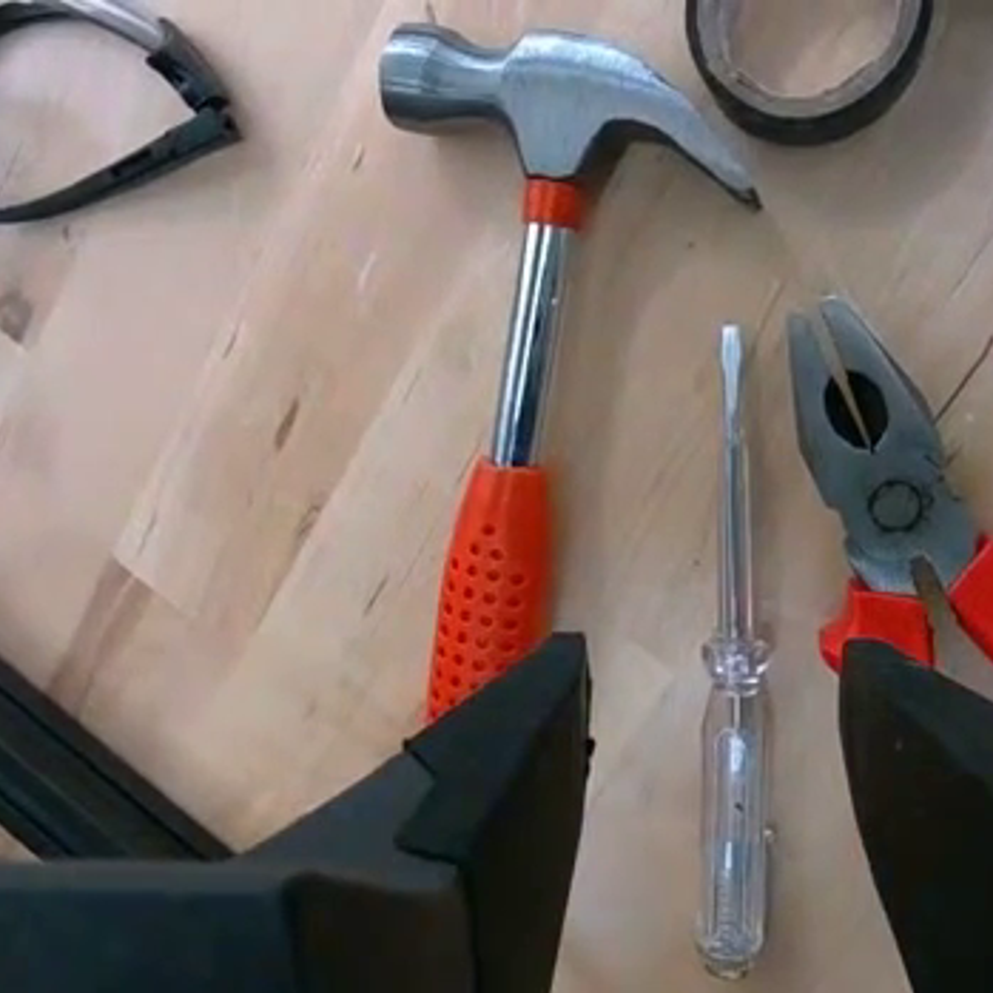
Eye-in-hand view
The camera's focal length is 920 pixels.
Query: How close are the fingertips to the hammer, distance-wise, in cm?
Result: 11.9 centimetres.
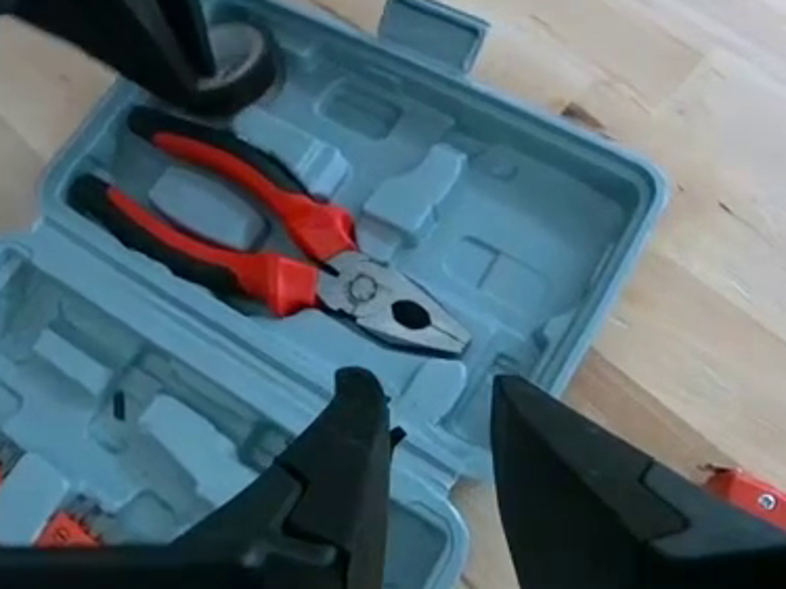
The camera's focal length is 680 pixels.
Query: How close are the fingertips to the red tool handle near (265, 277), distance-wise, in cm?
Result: 13.7 centimetres.
